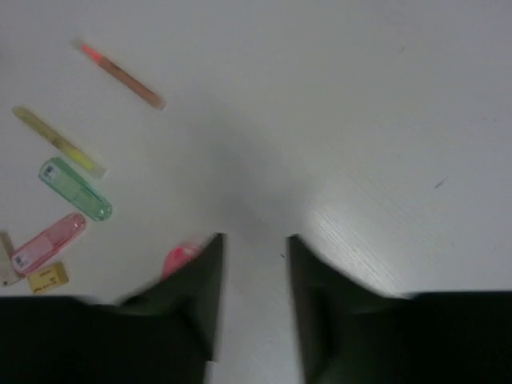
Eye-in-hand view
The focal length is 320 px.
Which side of the gripper, left or right, faces away from the pink-capped tube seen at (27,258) in the camera image? Answer: right
Is a rightward sweep from the image centre the one that risks meeting the pink-capped tube? Answer: no
